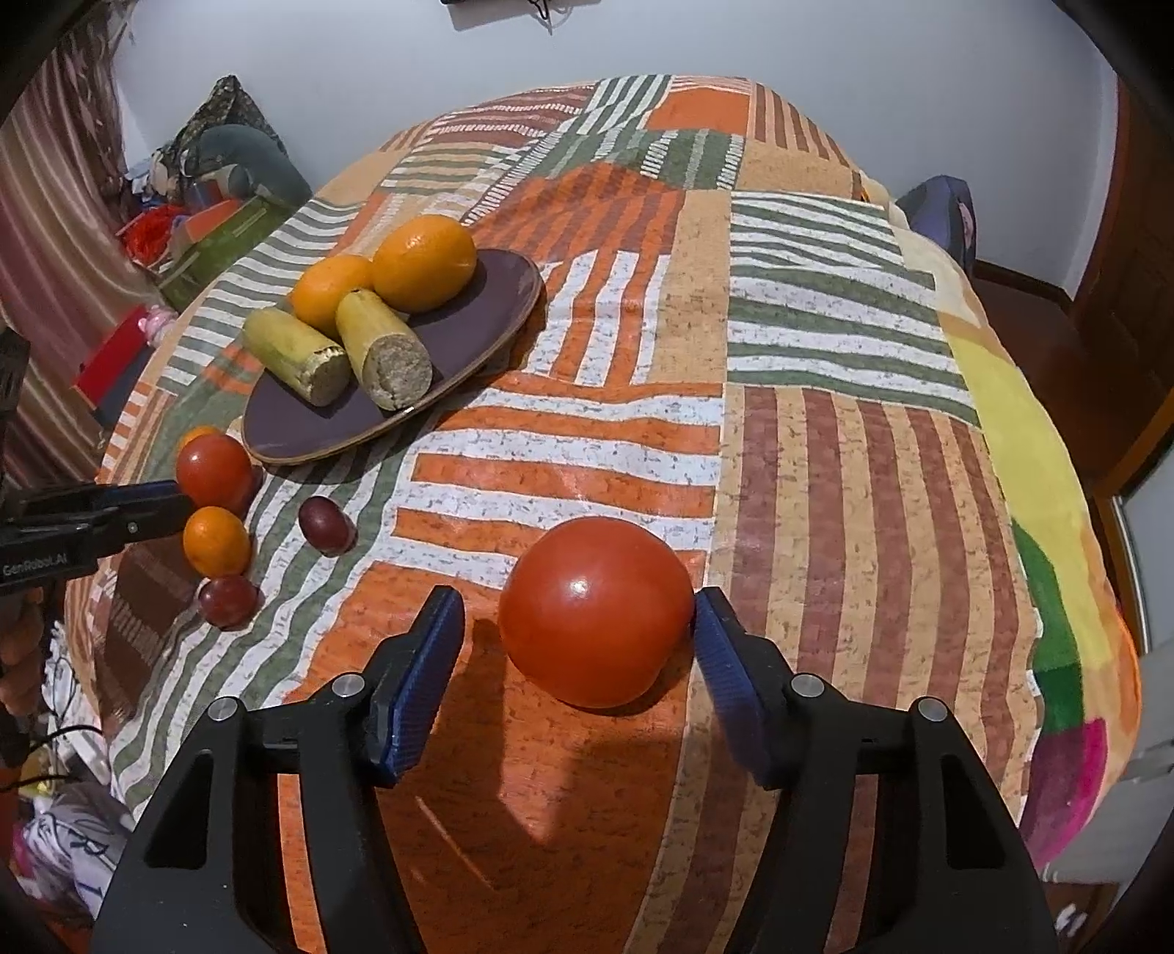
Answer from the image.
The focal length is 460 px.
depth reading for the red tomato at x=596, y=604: 4 inches
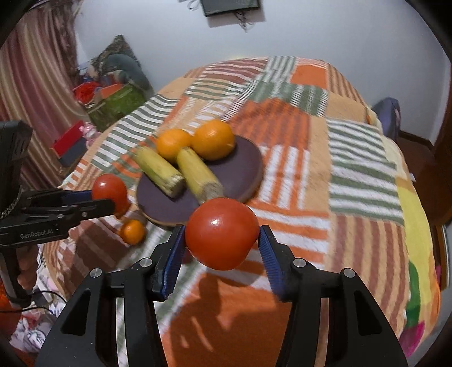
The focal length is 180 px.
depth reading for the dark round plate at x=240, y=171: 9 inches
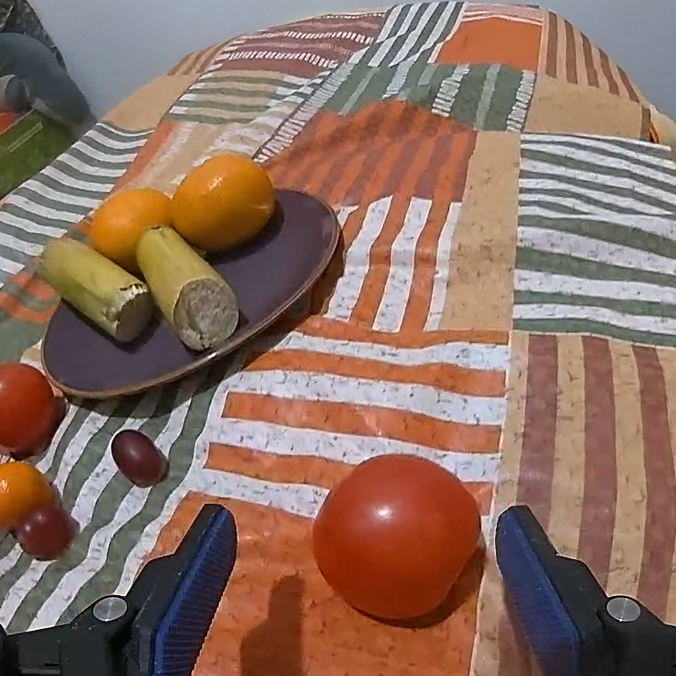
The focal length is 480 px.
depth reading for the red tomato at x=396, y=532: 5 inches
